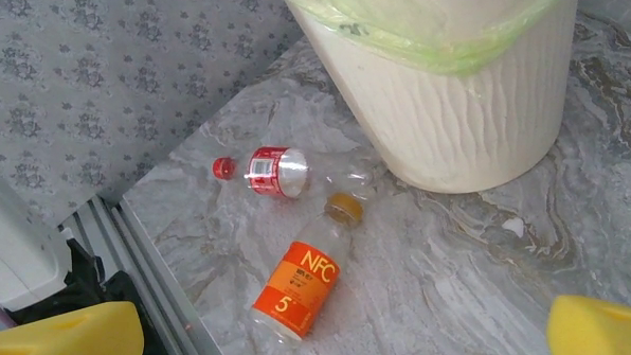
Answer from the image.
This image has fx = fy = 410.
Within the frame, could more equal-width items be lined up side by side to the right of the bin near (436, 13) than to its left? No.
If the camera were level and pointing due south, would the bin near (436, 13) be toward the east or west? West.
